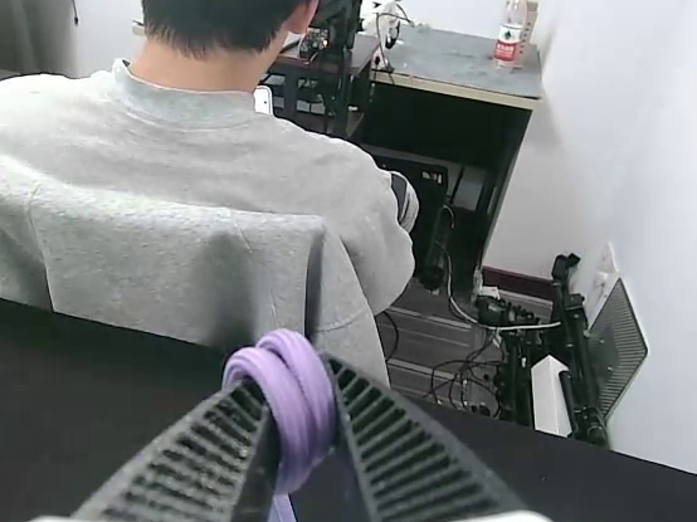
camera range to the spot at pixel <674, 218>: 1.189 m
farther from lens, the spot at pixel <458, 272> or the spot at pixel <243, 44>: the spot at pixel <458, 272>
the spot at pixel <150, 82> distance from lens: 0.536 m
